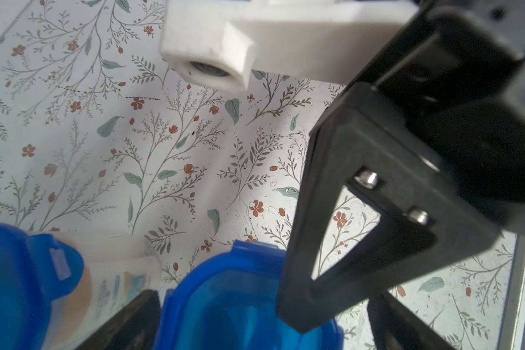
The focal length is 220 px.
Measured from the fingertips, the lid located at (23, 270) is 0.124 m away.
